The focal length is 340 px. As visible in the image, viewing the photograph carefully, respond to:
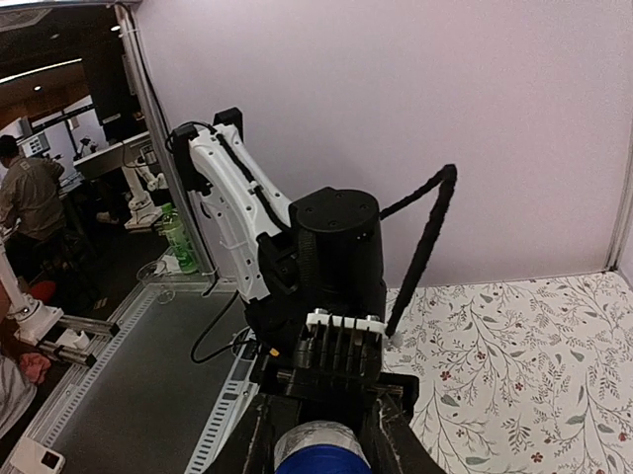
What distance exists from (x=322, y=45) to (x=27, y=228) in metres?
2.74

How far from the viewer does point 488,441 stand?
1.232 ft

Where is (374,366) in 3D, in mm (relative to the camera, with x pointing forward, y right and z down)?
(127, 23, 53)

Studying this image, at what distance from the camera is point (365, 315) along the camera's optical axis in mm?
242

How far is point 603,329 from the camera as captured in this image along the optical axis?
462mm

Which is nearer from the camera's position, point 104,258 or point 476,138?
point 476,138

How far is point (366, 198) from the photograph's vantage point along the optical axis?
23.1cm

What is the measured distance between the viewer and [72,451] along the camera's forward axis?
43.5cm

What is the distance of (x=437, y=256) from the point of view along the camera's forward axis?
2.352ft

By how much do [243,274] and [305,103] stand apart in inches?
13.16

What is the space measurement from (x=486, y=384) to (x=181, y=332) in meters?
0.63

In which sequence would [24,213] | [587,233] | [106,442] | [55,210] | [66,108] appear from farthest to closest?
[66,108]
[55,210]
[24,213]
[587,233]
[106,442]

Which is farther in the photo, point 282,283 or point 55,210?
point 55,210

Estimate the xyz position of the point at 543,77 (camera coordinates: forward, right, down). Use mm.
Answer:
(475, 412, -289)

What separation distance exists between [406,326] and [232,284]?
44.1 centimetres

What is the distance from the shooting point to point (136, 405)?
536 millimetres

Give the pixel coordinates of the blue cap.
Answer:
[321,456]

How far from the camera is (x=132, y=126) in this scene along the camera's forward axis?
0.85 meters
